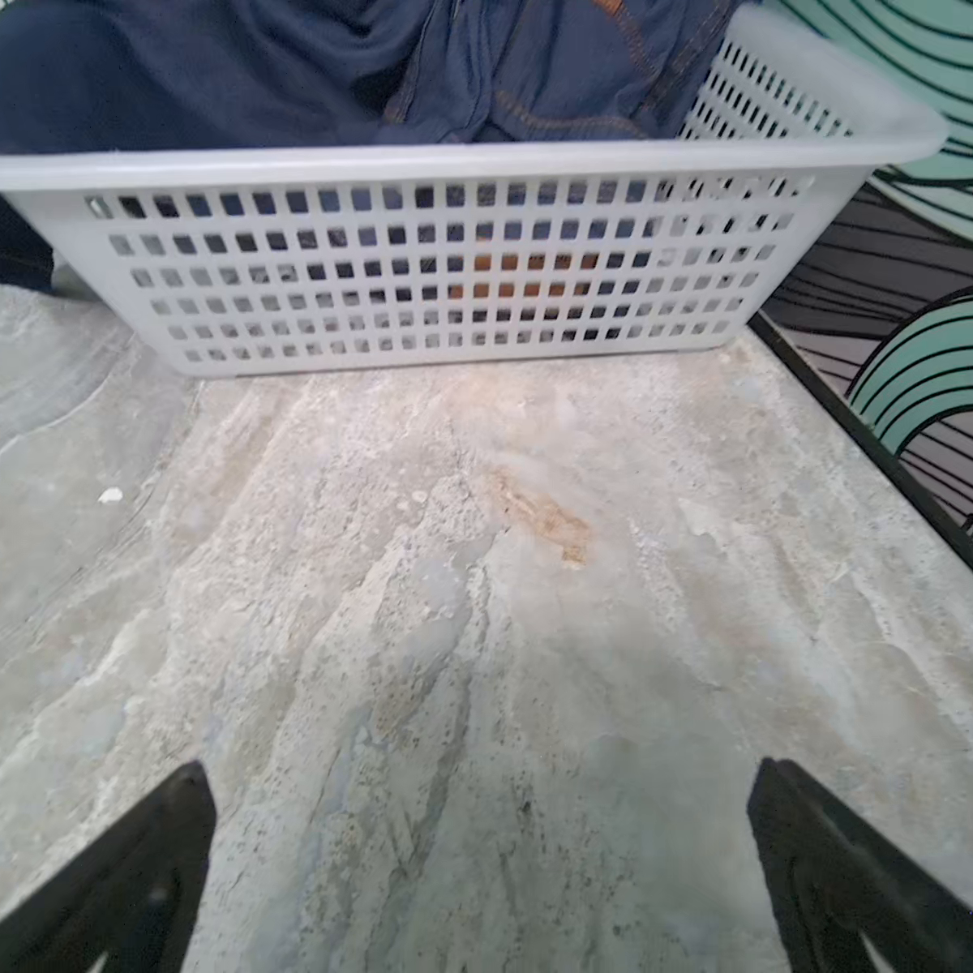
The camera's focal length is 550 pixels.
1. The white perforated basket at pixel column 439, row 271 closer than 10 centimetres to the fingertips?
No.
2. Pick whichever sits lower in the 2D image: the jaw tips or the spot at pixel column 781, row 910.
The spot at pixel column 781, row 910.
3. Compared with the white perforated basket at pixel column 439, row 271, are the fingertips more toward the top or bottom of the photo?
Bottom.
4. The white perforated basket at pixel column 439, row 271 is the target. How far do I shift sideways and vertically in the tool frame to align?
Left 1.3 centimetres; up 6.0 centimetres.
